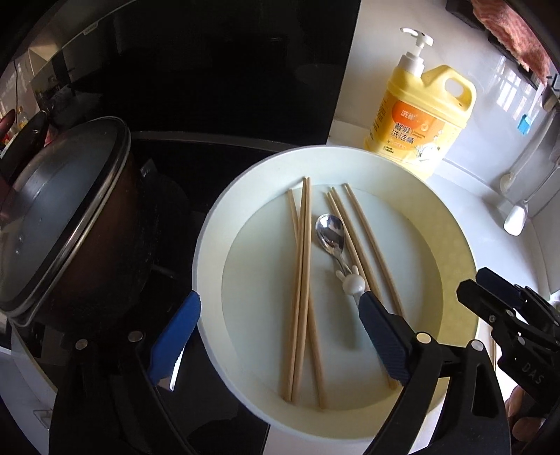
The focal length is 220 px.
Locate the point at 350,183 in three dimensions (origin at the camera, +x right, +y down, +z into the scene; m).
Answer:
(0.092, -0.065, 0.262)

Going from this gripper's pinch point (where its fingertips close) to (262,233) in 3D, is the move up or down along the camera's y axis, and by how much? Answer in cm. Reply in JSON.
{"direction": "up", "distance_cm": 3.4}

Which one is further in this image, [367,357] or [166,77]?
[166,77]

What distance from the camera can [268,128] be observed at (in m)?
0.307

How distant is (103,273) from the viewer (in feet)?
0.323

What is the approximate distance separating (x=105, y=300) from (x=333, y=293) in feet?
0.639

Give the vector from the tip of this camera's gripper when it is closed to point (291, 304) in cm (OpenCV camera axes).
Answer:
(1.1, 3.0, 5.9)

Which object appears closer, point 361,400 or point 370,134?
point 361,400

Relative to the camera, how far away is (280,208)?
24.1 cm

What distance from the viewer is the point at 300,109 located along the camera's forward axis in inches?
10.59

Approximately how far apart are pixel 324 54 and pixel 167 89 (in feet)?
0.827

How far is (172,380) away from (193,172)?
27.9 cm

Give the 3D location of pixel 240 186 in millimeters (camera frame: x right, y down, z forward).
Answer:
(-36, -43, 192)

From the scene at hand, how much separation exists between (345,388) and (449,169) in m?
0.444

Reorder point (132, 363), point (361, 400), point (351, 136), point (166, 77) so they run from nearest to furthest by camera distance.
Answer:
1. point (132, 363)
2. point (361, 400)
3. point (166, 77)
4. point (351, 136)

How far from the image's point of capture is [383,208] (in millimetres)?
255

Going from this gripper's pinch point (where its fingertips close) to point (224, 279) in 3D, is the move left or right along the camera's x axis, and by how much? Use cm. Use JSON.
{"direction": "left", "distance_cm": 5.1}

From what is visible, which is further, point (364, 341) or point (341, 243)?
point (341, 243)

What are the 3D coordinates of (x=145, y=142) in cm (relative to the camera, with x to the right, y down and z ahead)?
(-26.6, -18.0, 33.8)

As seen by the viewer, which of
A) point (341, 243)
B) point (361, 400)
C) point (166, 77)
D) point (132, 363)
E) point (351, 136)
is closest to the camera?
point (132, 363)

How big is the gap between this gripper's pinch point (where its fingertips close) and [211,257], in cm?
7.0

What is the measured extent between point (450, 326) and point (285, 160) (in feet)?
0.862

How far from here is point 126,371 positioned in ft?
0.154

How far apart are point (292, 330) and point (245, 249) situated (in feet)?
0.300

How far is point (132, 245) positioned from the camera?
0.125 meters

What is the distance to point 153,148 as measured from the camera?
32.8cm

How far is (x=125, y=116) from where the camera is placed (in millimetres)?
313
